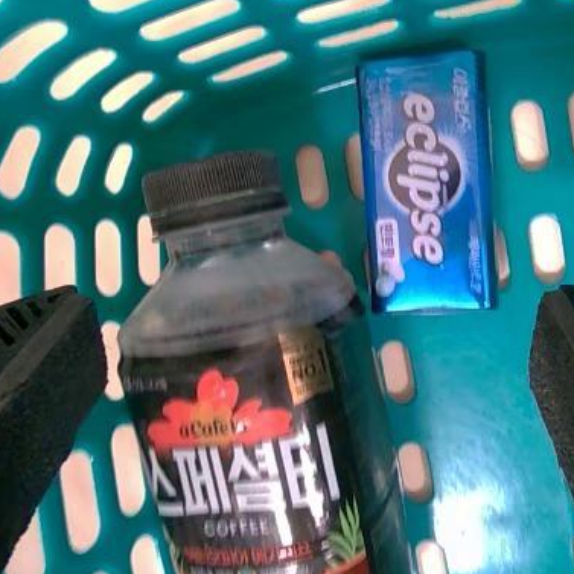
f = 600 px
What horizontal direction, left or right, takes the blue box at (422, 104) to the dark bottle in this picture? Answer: left
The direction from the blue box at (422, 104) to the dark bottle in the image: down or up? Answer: down
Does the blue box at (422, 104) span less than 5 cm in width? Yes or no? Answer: yes
